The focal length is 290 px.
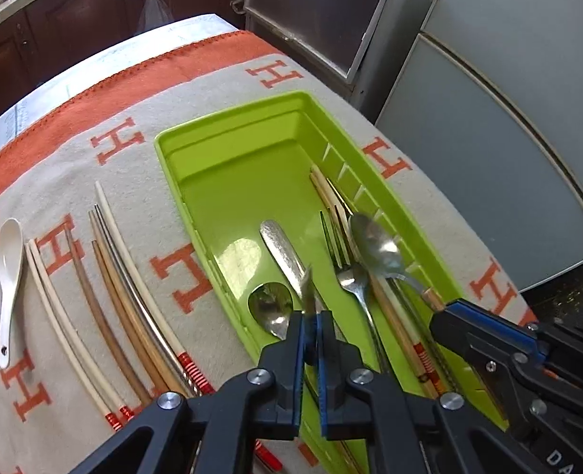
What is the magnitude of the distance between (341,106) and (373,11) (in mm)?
423

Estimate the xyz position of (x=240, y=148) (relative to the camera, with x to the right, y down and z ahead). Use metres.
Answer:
(-0.039, -0.067, 0.212)

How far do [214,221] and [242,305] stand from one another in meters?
0.061

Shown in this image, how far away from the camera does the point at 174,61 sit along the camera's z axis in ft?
0.897

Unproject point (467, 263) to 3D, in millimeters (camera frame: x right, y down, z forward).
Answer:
(144, 22, 207)

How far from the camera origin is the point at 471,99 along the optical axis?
42.4cm

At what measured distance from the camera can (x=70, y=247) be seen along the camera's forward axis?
0.560 ft

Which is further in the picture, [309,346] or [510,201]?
[510,201]

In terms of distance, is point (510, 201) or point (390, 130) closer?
point (510, 201)

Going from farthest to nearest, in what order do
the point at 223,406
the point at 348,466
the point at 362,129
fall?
1. the point at 362,129
2. the point at 348,466
3. the point at 223,406

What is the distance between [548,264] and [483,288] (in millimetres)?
425

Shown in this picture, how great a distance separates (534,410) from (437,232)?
0.573ft

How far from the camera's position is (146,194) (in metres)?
0.200

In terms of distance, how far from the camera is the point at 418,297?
17.8 cm

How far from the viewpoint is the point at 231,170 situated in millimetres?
215

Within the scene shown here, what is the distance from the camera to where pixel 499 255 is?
1.738 ft

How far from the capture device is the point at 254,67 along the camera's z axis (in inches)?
10.99

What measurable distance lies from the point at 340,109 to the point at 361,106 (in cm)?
49.7

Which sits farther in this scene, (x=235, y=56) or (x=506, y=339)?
(x=235, y=56)

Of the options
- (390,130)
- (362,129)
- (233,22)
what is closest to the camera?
(362,129)

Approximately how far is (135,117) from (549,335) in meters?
0.345

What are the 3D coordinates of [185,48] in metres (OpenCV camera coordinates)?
(-0.134, -0.229, 0.287)

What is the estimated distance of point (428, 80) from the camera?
48.3 cm
